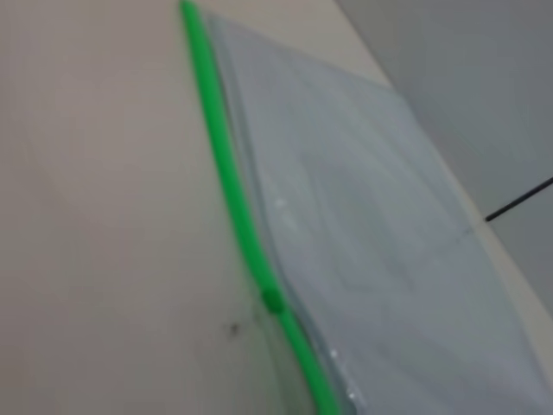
Depth of the zipper @ (x=226, y=165) from the viewer?
Looks like 27.2 cm.
Which one is closer to the lens, pixel (x=197, y=378) or pixel (x=367, y=15), in this image?
The closer one is pixel (x=197, y=378).
Where in the image can you see the bag?
(x=363, y=225)
Point to the slider.
(x=272, y=299)
